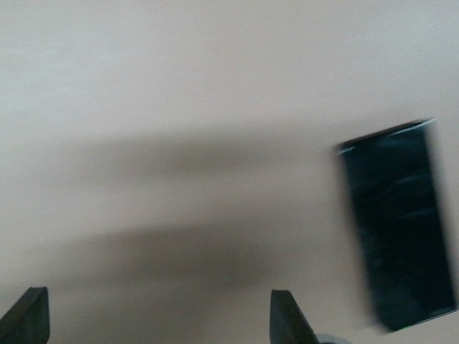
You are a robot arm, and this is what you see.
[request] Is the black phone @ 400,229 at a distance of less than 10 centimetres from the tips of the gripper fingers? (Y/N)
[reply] N.
